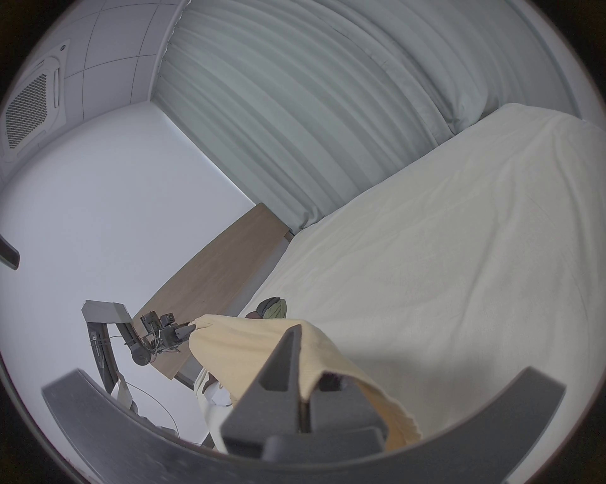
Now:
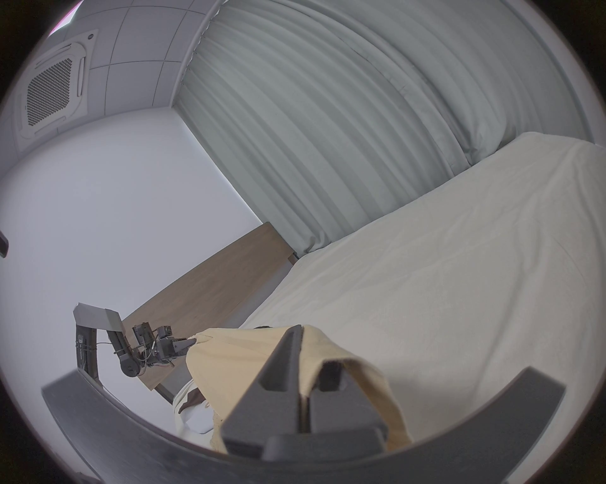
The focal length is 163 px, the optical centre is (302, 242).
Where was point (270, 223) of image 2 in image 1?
[264, 203]
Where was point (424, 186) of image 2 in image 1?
[410, 156]
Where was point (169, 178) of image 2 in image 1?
[157, 172]
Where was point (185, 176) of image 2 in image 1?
[174, 167]
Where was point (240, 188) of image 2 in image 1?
[229, 173]
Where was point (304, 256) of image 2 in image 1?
[299, 232]
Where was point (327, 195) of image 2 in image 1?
[317, 170]
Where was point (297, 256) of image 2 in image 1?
[293, 233]
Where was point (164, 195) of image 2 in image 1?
[156, 189]
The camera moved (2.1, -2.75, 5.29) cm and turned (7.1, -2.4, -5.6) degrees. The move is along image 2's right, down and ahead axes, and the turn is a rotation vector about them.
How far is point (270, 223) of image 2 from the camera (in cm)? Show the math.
Match in image 1: (264, 203)
Lens distortion: small
Without the rotation = (264, 203) rotated by (-7.1, 2.4, 5.6) degrees = (275, 221)
Parallax in x = 275 - 270 = 5 px, too small to triangulate
Depth ≈ 154.0 cm
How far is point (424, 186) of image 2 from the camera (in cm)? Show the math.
Match in image 1: (410, 156)
Lens distortion: too large to triangulate
Depth ≈ 82.7 cm
